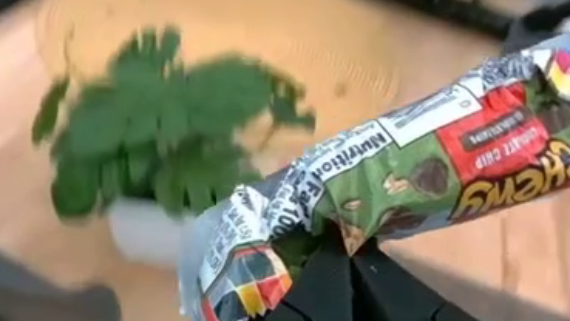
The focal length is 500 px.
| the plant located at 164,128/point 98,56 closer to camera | the plant located at 164,128 |
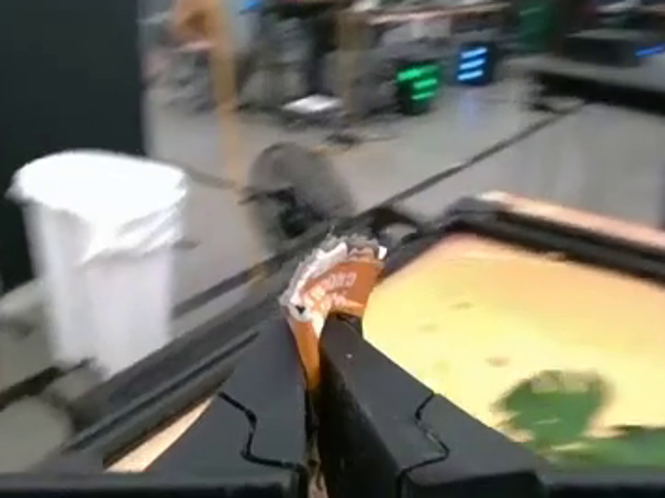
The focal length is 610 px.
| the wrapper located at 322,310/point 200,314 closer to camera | the wrapper located at 322,310 |
